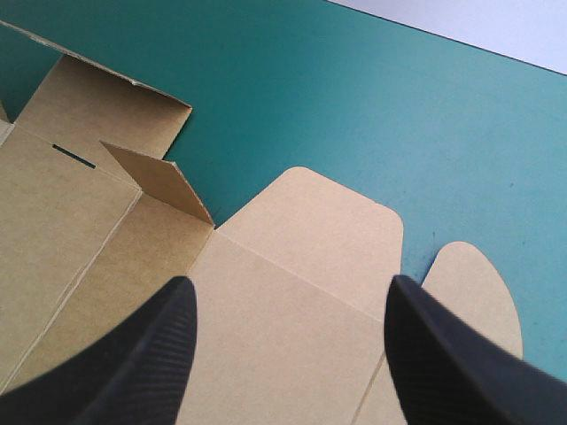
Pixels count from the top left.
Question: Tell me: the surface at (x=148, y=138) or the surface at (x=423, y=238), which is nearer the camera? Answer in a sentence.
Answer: The closer one is the surface at (x=423, y=238).

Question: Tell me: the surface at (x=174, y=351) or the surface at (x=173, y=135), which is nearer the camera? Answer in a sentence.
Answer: The closer one is the surface at (x=174, y=351).

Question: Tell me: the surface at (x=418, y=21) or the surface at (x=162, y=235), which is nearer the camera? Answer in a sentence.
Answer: The closer one is the surface at (x=162, y=235).

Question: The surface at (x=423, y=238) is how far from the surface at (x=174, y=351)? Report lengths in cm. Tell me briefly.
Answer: Around 34.1 centimeters.

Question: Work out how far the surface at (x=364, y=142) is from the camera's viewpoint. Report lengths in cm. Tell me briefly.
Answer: Roughly 44.8 centimeters from the viewpoint.

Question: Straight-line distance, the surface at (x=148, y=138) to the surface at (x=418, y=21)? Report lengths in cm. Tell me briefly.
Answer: Around 32.8 centimeters.

